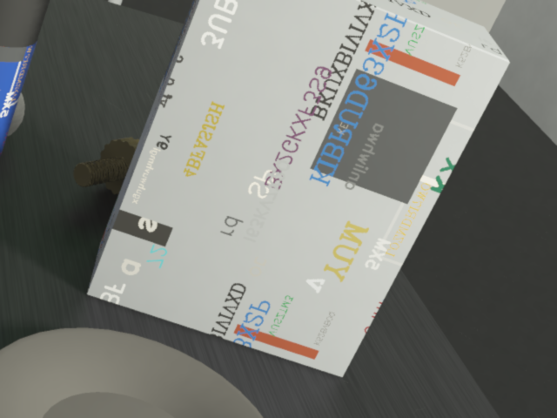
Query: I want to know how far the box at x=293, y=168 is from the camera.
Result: 53.5cm.
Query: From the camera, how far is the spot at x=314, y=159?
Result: 53.3cm.
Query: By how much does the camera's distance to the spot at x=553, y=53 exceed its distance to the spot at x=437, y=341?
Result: 440.1cm.
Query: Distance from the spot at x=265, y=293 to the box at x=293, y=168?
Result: 7.8cm.
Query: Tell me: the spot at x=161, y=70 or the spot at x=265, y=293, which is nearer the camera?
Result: The spot at x=265, y=293.
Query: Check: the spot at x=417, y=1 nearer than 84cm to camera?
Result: Yes.
